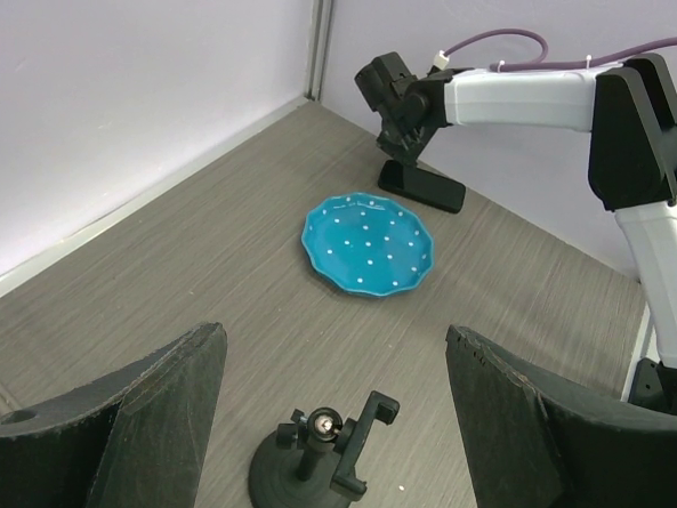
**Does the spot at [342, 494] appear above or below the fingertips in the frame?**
below

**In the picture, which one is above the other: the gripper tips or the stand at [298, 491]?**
the gripper tips

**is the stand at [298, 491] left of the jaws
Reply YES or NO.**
YES

